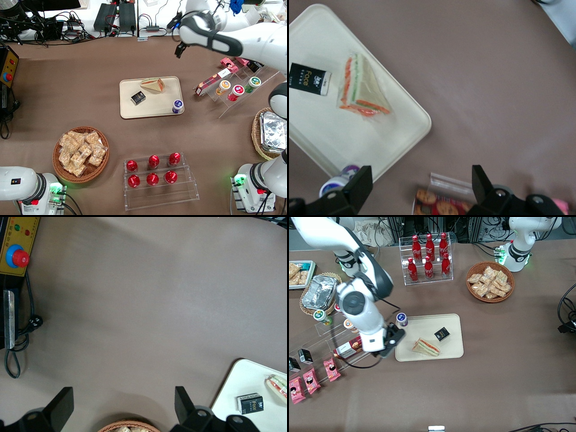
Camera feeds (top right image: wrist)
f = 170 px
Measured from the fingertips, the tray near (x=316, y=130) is 35.9 cm away.
